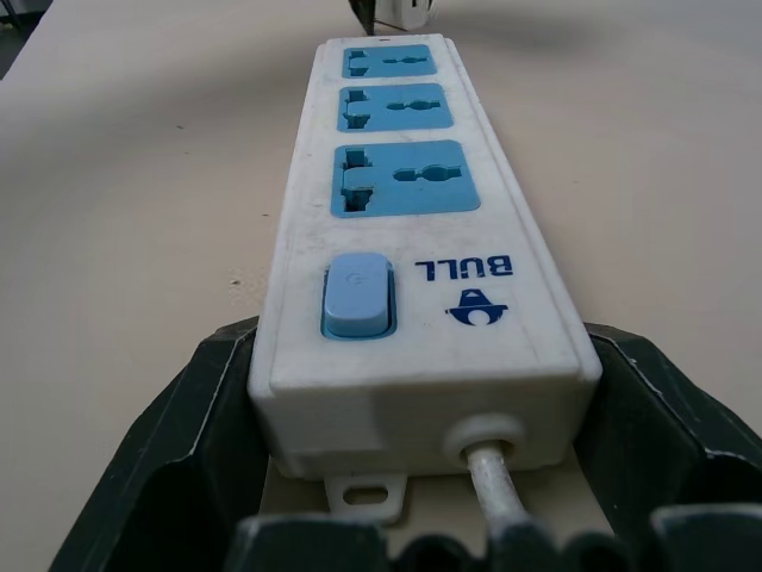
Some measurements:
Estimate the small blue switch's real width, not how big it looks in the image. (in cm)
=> around 1.1 cm
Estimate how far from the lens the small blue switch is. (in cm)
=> around 7.7 cm
